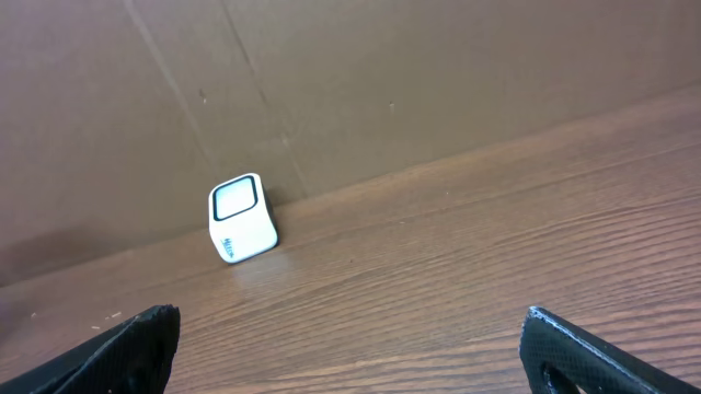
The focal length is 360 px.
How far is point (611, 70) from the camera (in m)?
0.54
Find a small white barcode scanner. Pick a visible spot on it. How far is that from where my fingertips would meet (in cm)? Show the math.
Where the fingertips would meet: pixel (346, 326), depth ≈ 9.5 cm
Small white barcode scanner: pixel (242, 219), depth ≈ 52.0 cm
Forward = object depth - fingertip depth = 52.0 - 9.5 = 42.5 cm
Right of the fingertips ≈ -15.3 cm
Down from the fingertips ≈ 0.0 cm
Distance = √(forward² + right² + down²) = √(42.5² + (-15.3)² + 0.0²) = 45.2 cm
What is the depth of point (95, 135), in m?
0.65
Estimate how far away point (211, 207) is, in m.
0.56
